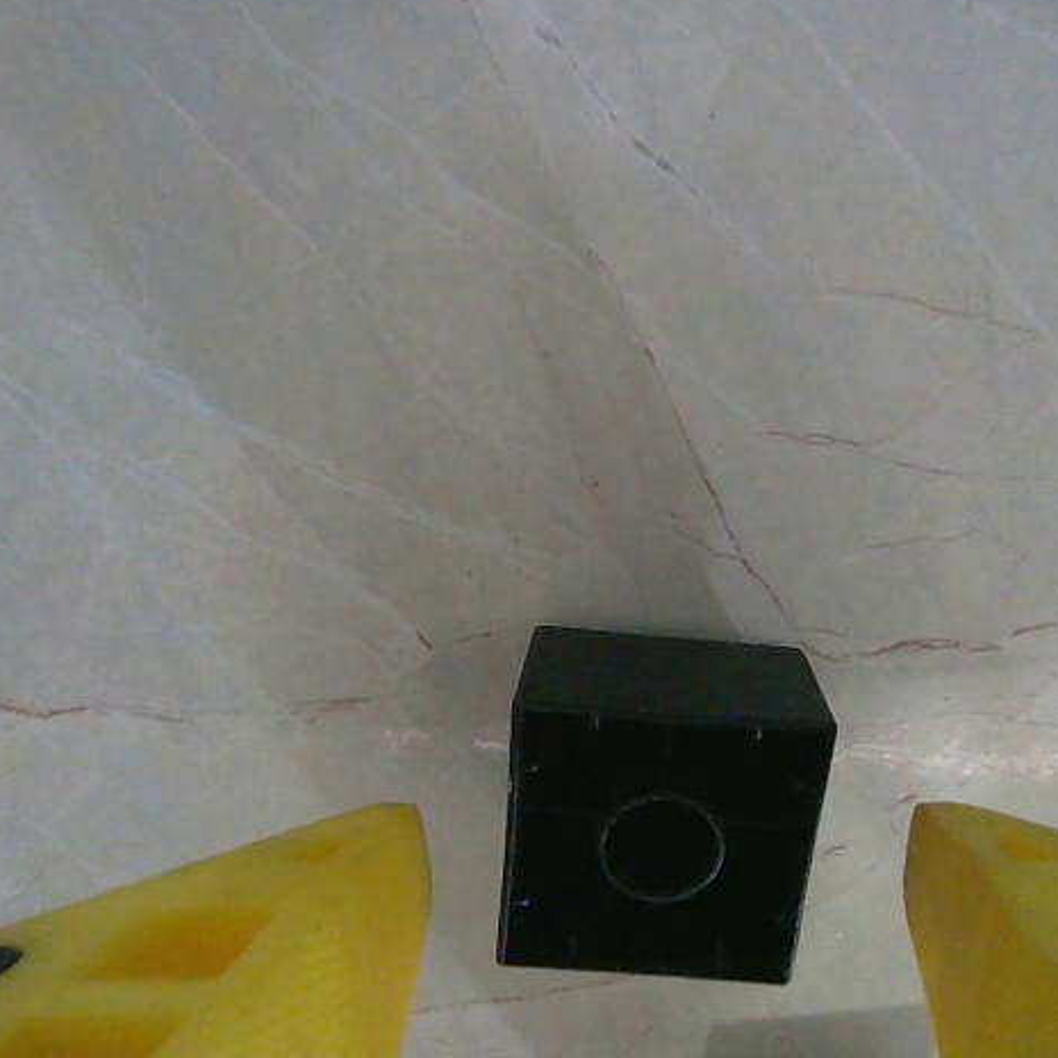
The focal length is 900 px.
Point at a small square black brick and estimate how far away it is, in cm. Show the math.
Position in the image: (667, 756)
Edges: (656, 972), (679, 641)
Size in the image = √((679 − 656)² + (972 − 641)²) = 332 px
True size ≈ 3.6 cm
Depth = focal length × true size / size in the image = 900 × 3.6 / 332 = 9.8 cm
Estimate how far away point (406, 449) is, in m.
0.102
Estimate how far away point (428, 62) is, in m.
0.091
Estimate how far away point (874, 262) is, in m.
0.098
